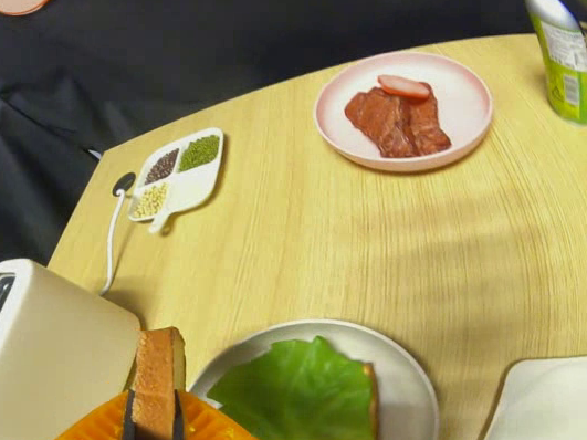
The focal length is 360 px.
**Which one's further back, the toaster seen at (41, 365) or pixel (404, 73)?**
Pixel (404, 73)

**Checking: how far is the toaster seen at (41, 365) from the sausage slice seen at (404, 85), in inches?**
19 inches

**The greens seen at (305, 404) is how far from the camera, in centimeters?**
22 centimeters

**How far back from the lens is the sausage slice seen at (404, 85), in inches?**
14 inches

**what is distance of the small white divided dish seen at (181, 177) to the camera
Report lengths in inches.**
19 inches

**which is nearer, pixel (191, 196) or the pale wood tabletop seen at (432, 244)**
The pale wood tabletop seen at (432, 244)

